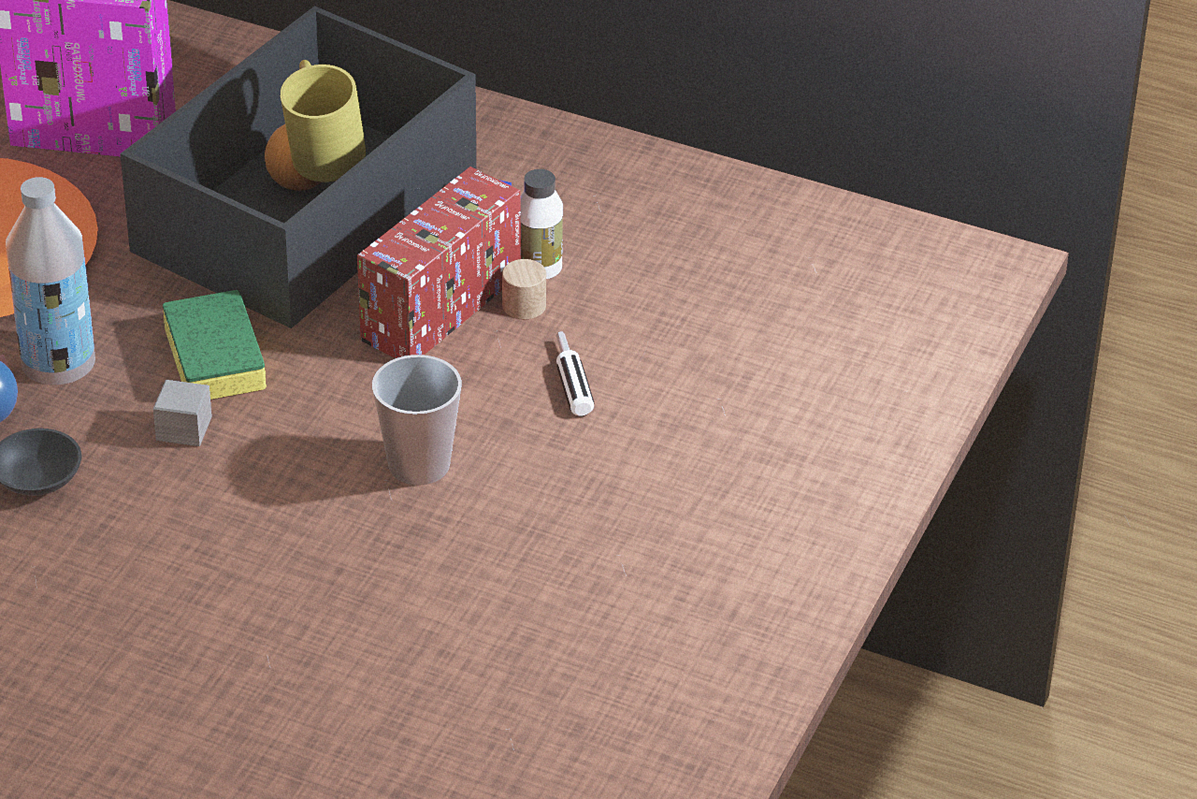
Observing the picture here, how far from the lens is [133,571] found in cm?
300.8

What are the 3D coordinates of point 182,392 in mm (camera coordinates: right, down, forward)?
(-379, -6, 3124)

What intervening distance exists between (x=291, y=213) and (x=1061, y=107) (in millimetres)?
776

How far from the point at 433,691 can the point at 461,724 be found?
0.148 feet

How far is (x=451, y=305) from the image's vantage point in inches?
127.30

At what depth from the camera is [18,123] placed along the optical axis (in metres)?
3.443

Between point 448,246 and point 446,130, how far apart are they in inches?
8.37

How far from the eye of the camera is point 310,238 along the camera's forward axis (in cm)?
322.1

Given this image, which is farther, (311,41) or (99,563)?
(311,41)

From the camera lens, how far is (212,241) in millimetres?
3253

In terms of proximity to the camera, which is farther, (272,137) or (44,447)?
(272,137)

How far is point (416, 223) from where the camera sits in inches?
126.42

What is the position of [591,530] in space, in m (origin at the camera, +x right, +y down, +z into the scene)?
(-0.006, 0.117, 3.055)

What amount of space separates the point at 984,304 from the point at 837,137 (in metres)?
0.350

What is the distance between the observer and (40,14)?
3349 millimetres

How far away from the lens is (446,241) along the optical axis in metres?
3.191

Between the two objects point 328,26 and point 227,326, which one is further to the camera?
point 328,26

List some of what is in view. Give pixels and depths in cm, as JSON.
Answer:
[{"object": "mug", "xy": [323, 122], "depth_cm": 326.4}, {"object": "cube", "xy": [182, 413], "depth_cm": 310.5}]
